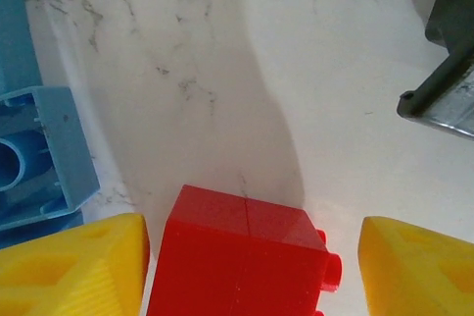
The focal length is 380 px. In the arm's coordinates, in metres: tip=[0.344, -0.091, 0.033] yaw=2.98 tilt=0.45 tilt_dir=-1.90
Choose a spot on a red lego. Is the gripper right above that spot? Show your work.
Red lego: pixel (232, 274)
Spot straight below the gripper: (254, 235)
Gap right in the picture ~ -0.005 m
Gap up in the picture ~ -0.005 m
Picture right, in the arm's axes = (cos(yaw), sin(yaw)) = (cos(2.98), sin(2.98)) = (-0.987, 0.161)
Picture up, in the arm's axes = (-sin(yaw), cos(yaw)) = (-0.161, -0.987)
Move = gap right * picture right + gap up * picture up = -0.005 * (-0.987, 0.161) + (-0.005) * (-0.161, -0.987) = (0.006, 0.004) m
Goal = tip + move = (0.344, -0.091) + (0.006, 0.004) = (0.350, -0.087) m
Distance to move = sqrt(0.006**2 + 0.004**2) = 0.007 m
Lined up (within 0.02 m)? 0.007 < 0.02, so yes
